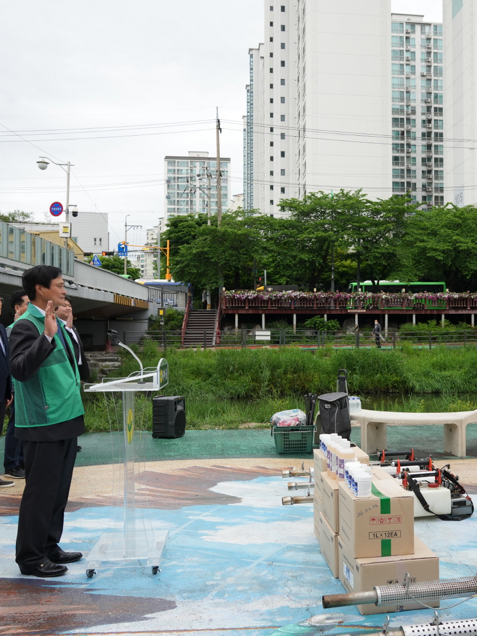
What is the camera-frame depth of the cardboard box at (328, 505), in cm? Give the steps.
Edges: (329, 472), (330, 526)
True span across the view ≈ 34.0 cm
Span in the image = √((330 - 329)² + (526 - 472)²) = 54 px
Focal length ≈ 630 px
Distance = focal length · true span / span in the image = 630 · 34.0 / 54 = 396.7 cm
